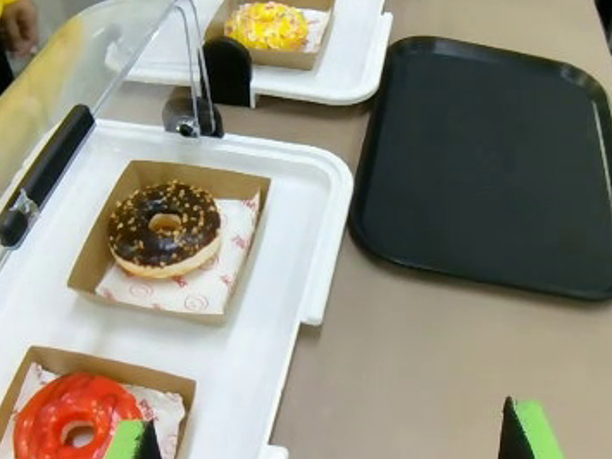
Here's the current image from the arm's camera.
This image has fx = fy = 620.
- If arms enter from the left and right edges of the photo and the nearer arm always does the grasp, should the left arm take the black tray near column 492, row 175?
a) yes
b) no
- b)
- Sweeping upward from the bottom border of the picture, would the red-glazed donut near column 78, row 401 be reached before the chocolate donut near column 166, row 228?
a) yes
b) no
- a)
